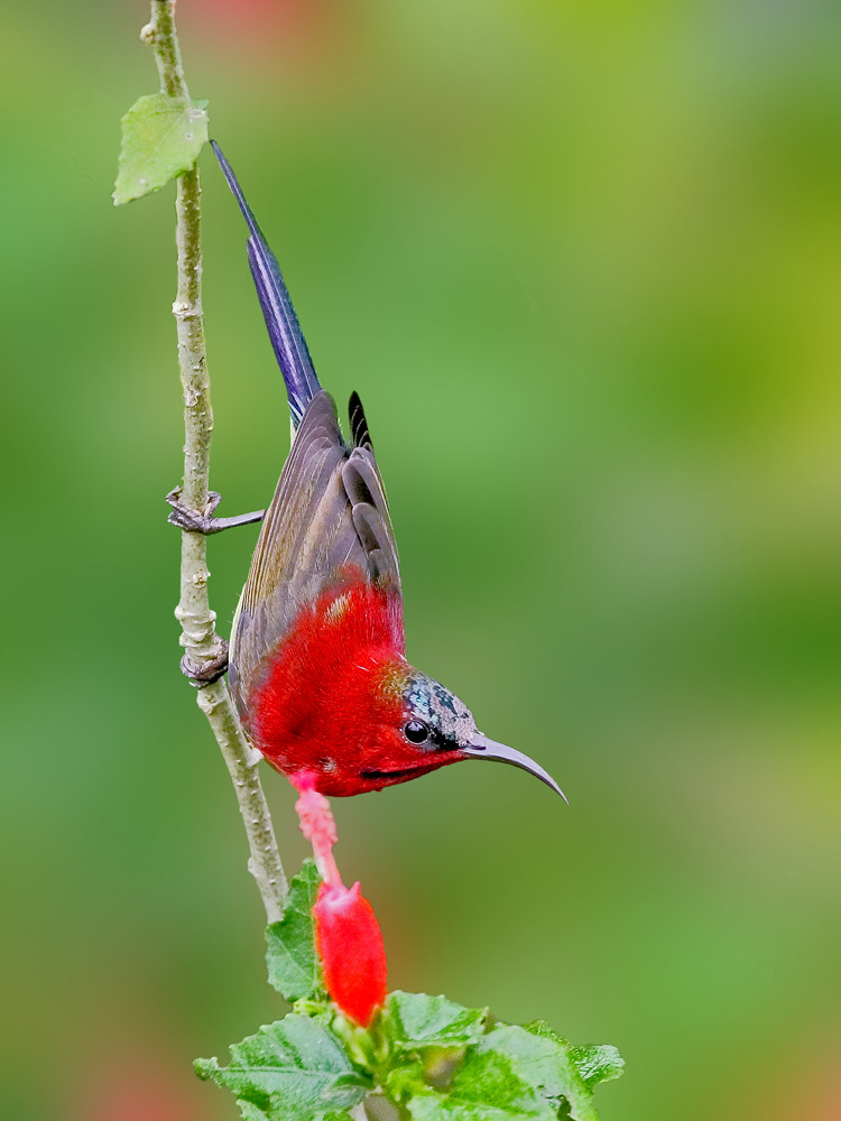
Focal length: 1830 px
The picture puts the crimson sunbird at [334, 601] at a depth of 273 millimetres.
